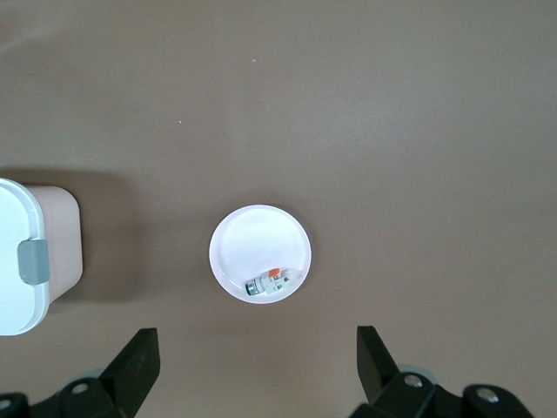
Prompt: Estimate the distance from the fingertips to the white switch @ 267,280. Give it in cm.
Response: 44.1 cm

